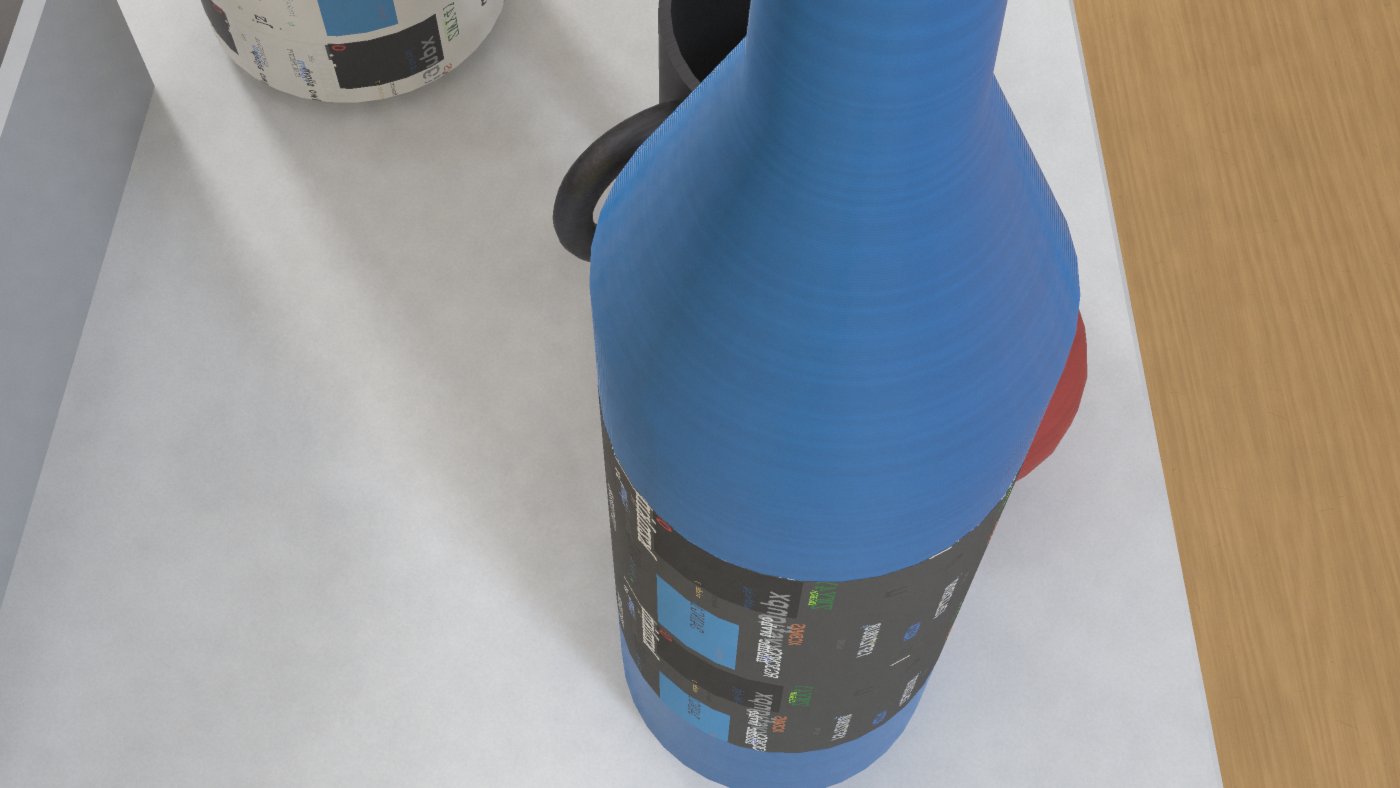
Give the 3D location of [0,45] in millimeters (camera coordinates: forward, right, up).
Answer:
(498, -193, 96)

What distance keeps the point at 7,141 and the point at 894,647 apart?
241 millimetres

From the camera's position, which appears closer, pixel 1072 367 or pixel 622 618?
pixel 622 618

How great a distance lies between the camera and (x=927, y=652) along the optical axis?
0.364 m

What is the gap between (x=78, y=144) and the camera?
467 mm

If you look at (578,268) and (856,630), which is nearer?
(856,630)

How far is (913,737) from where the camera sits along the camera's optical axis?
0.438m

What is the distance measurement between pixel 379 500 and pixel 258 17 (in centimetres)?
13.3

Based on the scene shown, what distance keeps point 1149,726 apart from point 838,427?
0.720 feet

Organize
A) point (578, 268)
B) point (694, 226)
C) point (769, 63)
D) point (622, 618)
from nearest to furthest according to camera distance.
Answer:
point (769, 63) → point (694, 226) → point (622, 618) → point (578, 268)

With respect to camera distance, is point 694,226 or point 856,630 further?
point 856,630

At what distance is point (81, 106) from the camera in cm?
46.6

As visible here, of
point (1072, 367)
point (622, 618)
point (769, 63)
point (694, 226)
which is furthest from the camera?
point (1072, 367)

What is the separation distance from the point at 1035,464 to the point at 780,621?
0.138m

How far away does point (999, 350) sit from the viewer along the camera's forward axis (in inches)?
10.06

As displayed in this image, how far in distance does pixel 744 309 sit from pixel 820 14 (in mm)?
54

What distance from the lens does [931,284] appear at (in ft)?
0.788

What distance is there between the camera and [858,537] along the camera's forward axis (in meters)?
0.278

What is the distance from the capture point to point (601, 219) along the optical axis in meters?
0.281

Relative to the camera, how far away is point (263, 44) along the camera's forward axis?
0.491m

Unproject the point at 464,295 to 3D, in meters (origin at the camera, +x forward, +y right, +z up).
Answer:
(0.489, -0.064, 0.027)

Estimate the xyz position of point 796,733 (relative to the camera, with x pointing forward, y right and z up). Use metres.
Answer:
(0.381, 0.020, -0.071)

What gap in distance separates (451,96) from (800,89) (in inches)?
12.43
